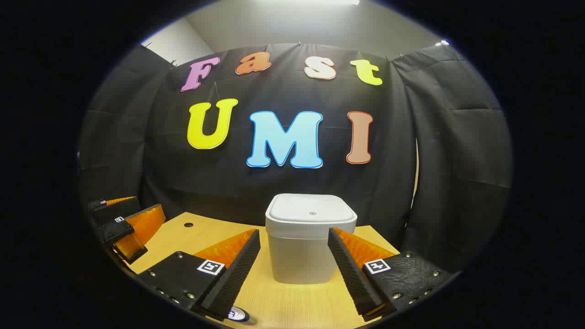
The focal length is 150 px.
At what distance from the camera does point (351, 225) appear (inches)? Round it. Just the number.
10
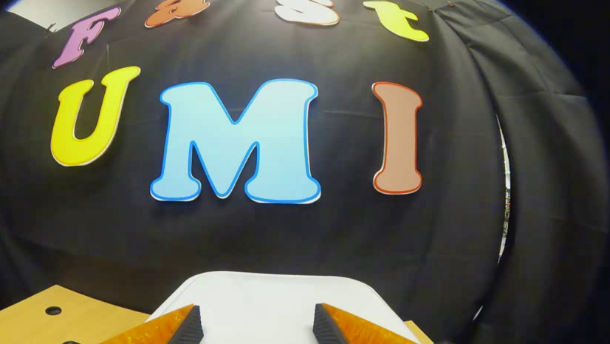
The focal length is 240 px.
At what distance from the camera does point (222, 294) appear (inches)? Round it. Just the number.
7
